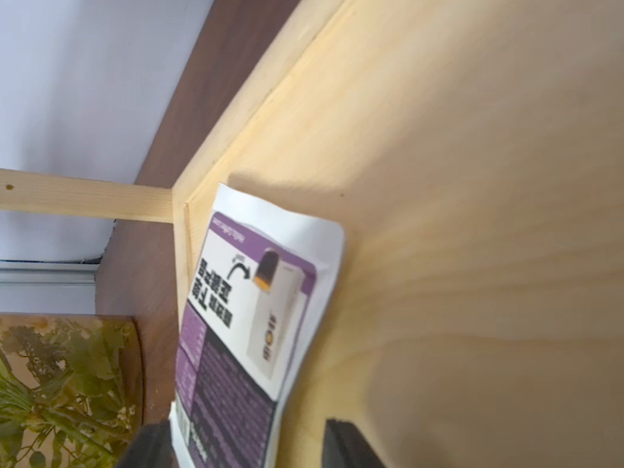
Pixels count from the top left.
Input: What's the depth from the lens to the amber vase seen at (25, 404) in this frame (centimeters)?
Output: 27.4 centimeters
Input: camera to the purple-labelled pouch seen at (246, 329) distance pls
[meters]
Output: 0.141 meters
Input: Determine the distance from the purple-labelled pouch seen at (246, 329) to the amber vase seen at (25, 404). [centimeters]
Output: 25.7 centimeters
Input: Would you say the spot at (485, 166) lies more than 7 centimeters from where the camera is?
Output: yes
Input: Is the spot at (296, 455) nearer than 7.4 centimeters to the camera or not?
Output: no
